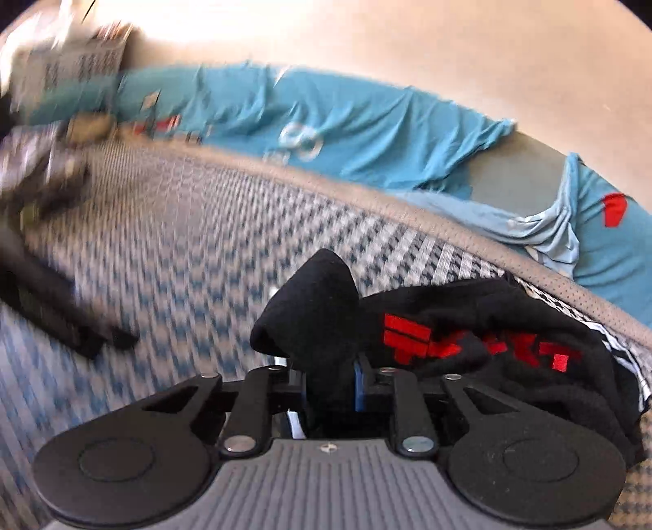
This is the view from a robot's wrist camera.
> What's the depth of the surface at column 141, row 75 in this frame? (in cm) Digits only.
49
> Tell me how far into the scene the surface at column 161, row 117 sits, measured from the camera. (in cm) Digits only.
49
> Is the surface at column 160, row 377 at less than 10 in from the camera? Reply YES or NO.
YES
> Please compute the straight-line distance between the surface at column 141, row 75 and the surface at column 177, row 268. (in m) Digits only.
0.61
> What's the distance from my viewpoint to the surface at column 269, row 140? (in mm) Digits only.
425
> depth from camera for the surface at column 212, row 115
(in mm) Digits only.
442
